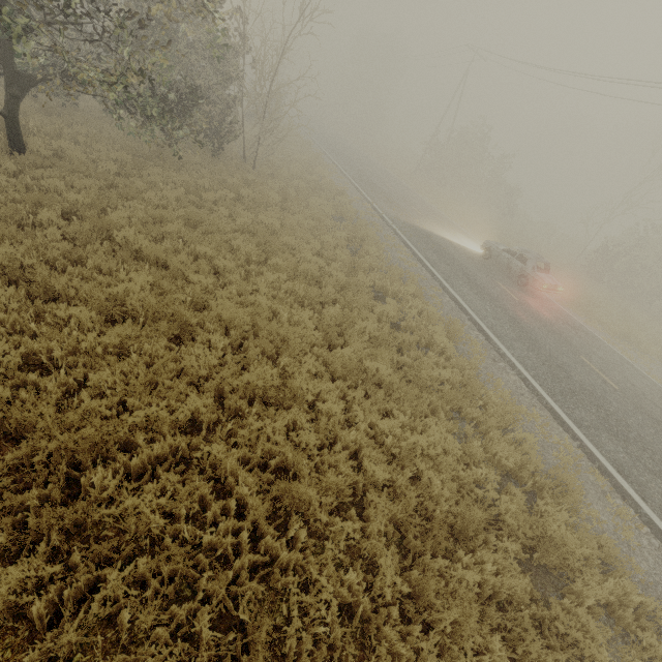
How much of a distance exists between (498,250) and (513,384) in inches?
406

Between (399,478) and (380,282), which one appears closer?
(399,478)

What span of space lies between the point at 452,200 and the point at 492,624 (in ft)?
112

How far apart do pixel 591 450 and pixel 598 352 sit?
6.69m

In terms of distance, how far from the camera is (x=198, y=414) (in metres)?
5.20

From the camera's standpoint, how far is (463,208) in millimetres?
30359

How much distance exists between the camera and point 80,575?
3.28 meters

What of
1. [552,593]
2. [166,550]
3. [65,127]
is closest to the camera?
[166,550]

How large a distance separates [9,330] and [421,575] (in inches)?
277

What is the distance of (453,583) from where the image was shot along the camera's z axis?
4434 mm

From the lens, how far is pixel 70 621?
305 cm

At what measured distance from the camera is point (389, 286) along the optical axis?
424 inches

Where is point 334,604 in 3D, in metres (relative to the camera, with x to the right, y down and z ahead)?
(0.04, 3.03, 3.66)

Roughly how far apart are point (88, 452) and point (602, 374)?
13.8m

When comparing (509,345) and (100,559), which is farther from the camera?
(509,345)

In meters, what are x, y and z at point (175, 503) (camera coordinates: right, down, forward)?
(-1.88, 2.08, 4.00)

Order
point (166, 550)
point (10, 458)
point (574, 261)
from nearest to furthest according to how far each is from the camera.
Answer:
point (166, 550) < point (10, 458) < point (574, 261)

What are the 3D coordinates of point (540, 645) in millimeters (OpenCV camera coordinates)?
(2776, 4174, 4387)

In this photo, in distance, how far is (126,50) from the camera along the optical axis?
698 centimetres

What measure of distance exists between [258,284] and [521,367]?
7.96 m

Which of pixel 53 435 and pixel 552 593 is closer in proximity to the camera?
pixel 53 435

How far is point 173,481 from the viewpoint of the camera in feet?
13.9
